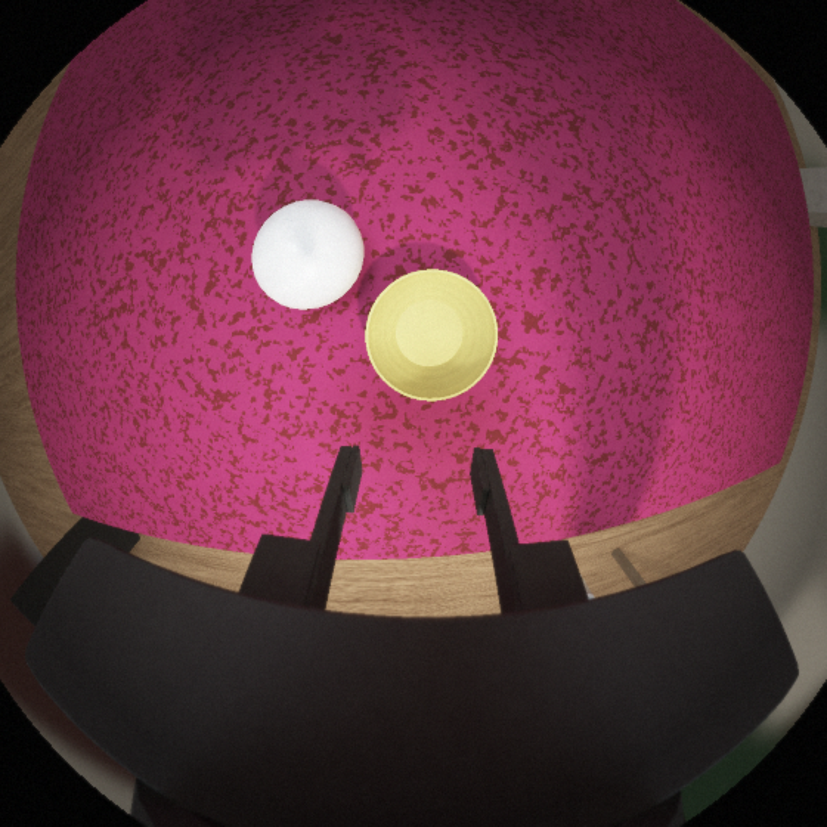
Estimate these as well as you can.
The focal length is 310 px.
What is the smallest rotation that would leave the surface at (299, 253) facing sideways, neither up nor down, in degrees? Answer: 79
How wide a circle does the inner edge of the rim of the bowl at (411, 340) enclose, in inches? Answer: 3.3
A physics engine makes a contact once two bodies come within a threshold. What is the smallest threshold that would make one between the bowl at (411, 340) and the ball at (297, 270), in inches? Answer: 0.7
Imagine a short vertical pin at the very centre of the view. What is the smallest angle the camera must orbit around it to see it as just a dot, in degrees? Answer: 21
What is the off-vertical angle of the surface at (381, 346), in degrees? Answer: 43
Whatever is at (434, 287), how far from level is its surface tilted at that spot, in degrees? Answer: 45
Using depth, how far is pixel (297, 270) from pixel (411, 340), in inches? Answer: 3.9
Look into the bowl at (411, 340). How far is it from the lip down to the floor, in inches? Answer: 0.8
